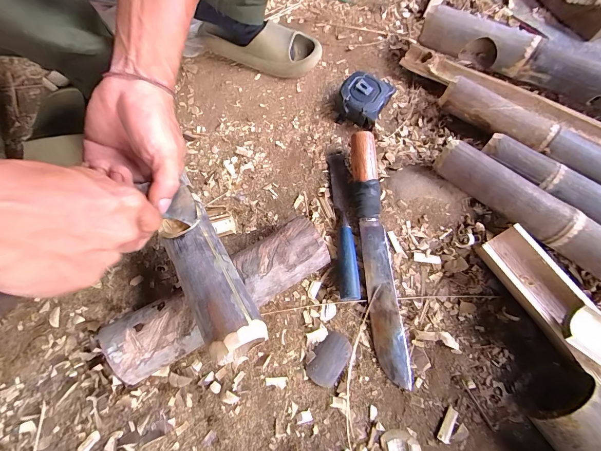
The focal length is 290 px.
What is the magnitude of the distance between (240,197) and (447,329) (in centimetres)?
34.3

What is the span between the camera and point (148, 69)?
245 millimetres

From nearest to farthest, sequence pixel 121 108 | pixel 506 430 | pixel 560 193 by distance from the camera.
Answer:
1. pixel 121 108
2. pixel 506 430
3. pixel 560 193

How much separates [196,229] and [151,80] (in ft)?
0.49

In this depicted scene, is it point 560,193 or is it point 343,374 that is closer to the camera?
point 343,374

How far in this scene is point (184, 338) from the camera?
0.33 metres

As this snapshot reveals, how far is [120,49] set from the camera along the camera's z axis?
0.797 ft

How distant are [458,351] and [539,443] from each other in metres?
0.11

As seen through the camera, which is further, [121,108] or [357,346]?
[357,346]

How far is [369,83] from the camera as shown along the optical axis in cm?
47.9

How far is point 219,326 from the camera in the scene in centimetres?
27.2

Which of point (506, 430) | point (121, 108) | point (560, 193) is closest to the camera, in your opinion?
point (121, 108)

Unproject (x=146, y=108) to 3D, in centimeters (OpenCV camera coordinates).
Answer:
(-12.7, -9.6, 24.0)

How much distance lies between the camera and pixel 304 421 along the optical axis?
0.34m

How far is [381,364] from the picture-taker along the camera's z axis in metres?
0.36

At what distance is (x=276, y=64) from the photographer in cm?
52.0

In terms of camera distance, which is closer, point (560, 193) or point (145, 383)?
point (145, 383)

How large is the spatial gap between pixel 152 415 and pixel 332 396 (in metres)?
0.21

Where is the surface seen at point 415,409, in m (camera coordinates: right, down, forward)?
(0.136, 0.217, 0.345)

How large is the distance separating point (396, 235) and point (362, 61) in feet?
1.18

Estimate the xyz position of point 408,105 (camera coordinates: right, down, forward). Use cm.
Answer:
(18.9, -21.1, 50.9)

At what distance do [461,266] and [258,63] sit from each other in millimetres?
479

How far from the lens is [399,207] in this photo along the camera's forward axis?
1.397ft
